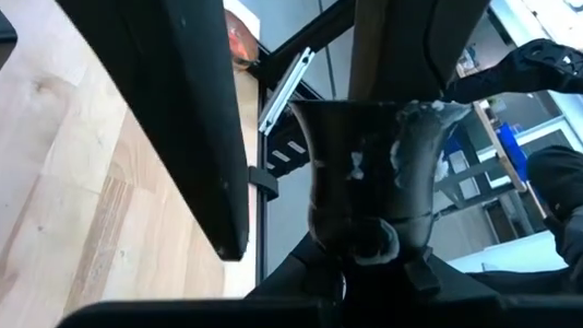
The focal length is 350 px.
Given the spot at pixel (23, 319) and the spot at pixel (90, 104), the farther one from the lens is the spot at pixel (90, 104).
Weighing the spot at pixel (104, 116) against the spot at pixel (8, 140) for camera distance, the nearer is the spot at pixel (8, 140).
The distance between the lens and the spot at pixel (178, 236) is 14 in.
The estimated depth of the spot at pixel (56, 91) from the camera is 13 in.
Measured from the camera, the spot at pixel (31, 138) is 11 in away.
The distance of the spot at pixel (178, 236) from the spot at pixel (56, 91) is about 7 in.
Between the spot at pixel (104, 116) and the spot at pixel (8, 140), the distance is 3 in.
